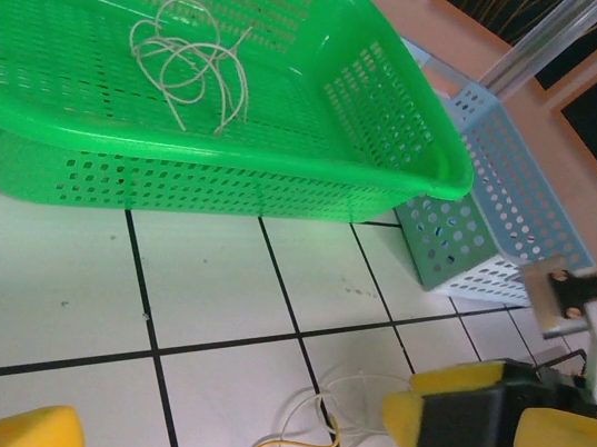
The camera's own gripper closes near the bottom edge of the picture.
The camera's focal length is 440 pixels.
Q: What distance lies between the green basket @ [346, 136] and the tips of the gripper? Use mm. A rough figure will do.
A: 387
